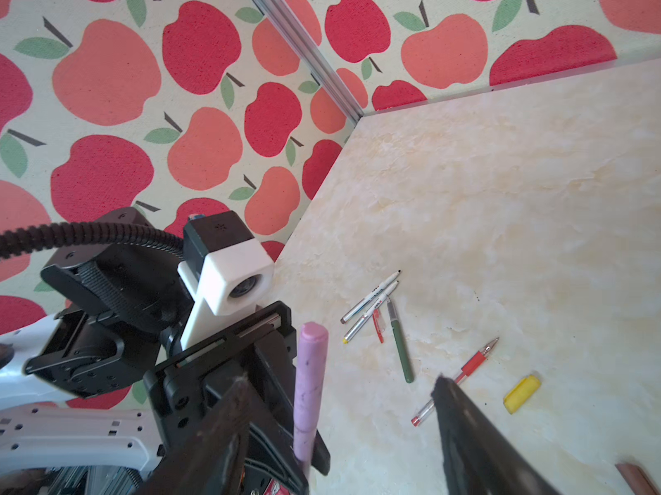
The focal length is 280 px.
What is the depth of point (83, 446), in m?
0.342
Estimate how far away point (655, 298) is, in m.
0.253
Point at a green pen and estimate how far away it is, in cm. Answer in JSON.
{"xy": [400, 343], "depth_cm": 38.7}
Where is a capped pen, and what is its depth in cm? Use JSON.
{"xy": [310, 386], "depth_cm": 12.1}
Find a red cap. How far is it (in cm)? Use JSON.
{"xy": [378, 326], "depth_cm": 42.9}
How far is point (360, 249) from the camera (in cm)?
54.3
